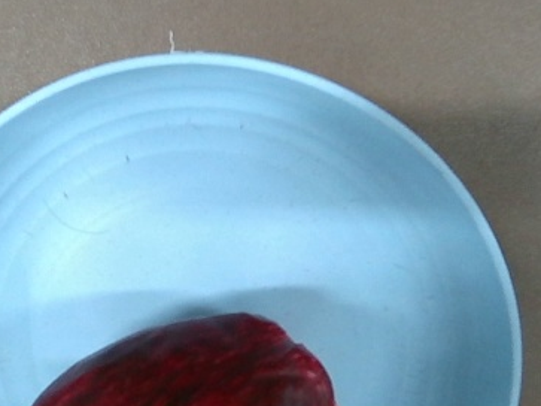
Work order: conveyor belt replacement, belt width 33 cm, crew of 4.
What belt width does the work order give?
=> The work order gives a belt width of 33 cm.
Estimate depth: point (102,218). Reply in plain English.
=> In this image, the depth of point (102,218) is roughly 183 mm.
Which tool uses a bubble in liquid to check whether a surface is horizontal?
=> A spirit level
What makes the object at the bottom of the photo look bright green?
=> It's dark red, not green.
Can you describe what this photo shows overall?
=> A round, light blue plate sits on a brown surface, with its left and bottom edges out of frame. A dark red, glossy-looking object is partly in view at the bottom, and there are a few small specks and a thin hair-like strand on the plate.
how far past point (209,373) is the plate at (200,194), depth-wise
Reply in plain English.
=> From the viewpoint, the plate at (200,194) is farther than point (209,373) by approximately 52 mm.
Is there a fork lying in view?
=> No, there is no fork in view.
